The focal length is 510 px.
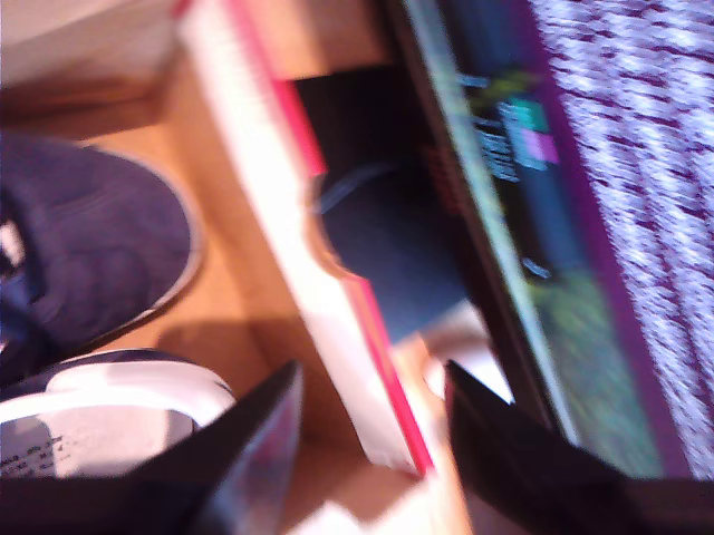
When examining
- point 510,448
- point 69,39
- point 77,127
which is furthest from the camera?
point 77,127

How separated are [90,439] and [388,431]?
0.436 feet

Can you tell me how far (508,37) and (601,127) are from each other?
4.7cm

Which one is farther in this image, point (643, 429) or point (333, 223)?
point (333, 223)

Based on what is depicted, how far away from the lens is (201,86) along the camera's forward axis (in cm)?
22.5

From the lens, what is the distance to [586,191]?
183mm

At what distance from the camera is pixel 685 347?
0.180m

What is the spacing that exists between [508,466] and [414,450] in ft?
0.384

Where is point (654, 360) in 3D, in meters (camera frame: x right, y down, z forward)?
(0.108, 0.035, 0.190)

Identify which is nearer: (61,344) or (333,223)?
(61,344)

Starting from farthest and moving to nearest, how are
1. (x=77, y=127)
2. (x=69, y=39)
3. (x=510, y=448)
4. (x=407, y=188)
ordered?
(x=407, y=188) → (x=77, y=127) → (x=69, y=39) → (x=510, y=448)

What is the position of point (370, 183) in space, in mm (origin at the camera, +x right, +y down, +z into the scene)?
(5, -56, 335)

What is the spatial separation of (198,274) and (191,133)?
7.3 centimetres

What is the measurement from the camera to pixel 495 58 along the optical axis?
0.620 ft

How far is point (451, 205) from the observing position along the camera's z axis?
0.752 ft

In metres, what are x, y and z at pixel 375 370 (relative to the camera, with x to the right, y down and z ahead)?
(0.005, 0.041, 0.201)

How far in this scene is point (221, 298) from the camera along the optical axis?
0.911 feet

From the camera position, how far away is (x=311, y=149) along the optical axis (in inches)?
7.58

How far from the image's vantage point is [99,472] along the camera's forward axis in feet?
0.750

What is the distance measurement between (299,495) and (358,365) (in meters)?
0.065

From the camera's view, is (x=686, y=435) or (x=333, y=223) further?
(x=333, y=223)

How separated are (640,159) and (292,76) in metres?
0.221

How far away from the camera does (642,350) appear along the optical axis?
0.191 meters
